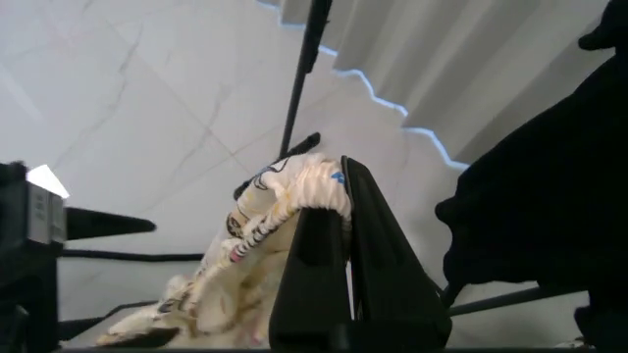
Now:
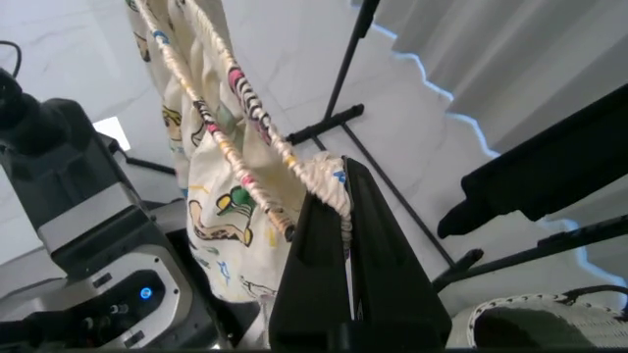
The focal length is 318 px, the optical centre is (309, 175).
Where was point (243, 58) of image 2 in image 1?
[176, 98]
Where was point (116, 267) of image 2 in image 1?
out of view
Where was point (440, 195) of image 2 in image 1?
[413, 215]
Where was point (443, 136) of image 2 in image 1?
[404, 154]
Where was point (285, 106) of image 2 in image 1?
[233, 148]
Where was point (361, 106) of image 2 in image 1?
[317, 135]
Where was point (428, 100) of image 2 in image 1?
[383, 117]
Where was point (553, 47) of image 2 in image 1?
[502, 55]
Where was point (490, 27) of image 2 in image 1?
[435, 39]
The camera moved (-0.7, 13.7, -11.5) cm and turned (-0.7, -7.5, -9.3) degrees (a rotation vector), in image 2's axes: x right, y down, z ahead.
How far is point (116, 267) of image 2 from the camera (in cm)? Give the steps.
In image 1: out of view, so can't triangulate
Depth ≈ 49.0 cm
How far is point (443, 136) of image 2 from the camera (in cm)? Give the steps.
In image 1: (404, 154)
Lens distortion: small
Corrected for the turn = (404, 154) rotated by (0.7, 7.5, 9.3) degrees = (454, 169)
Disparity in y = 169 − 136 = 33 px
Pixels from centre = 169 − 175 = -6 px
Depth = (focal length × move down − pixels from centre × move ahead) / disparity = (318 × 13.7 − (-6) × (-11.5)) / 33 = (4356.6 − 69) / 33 = 4287.6 / 33 = 129.9 cm
